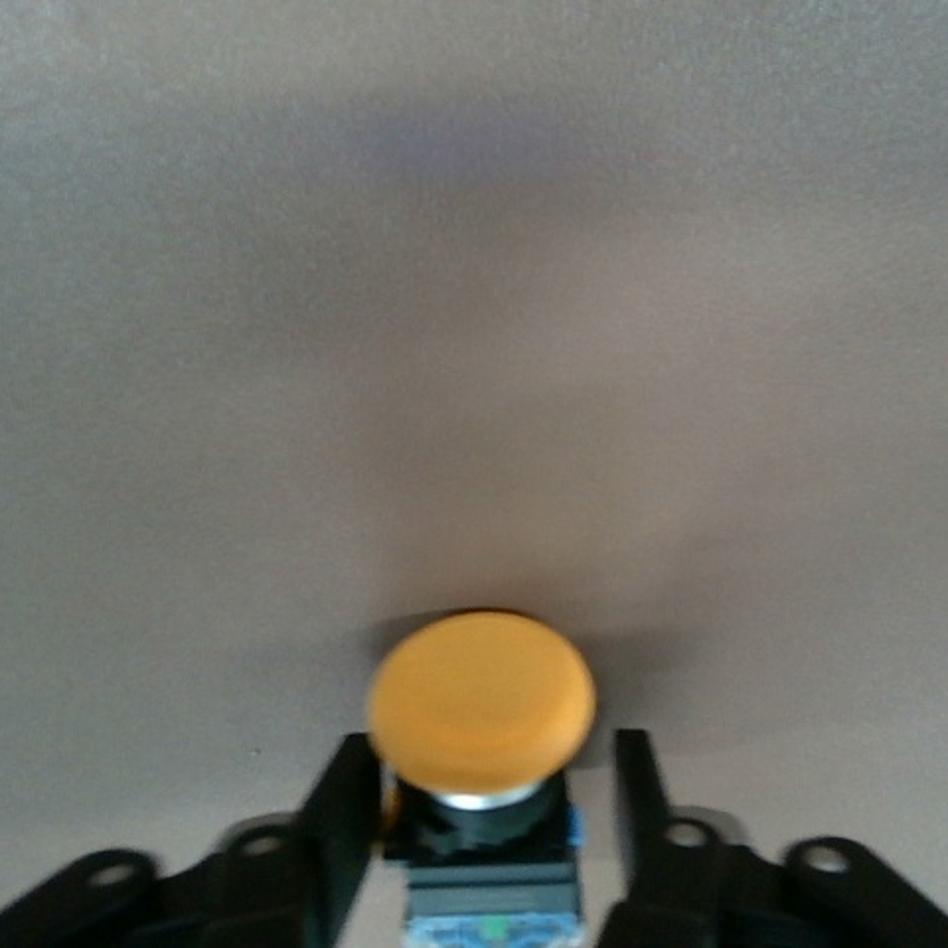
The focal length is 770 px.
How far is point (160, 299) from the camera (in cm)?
11.6
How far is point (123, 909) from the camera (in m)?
0.100
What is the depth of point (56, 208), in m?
0.109
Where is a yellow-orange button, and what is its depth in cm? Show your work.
Location: (482, 702)
Opposite edges: (370, 704), (593, 704)
Size in the image = 593 − 370 = 223 px
Real size ≈ 3.8 cm
Distance from the camera = focal length × real size / size in the image = 770 × 3.8 / 223 = 13.1 cm
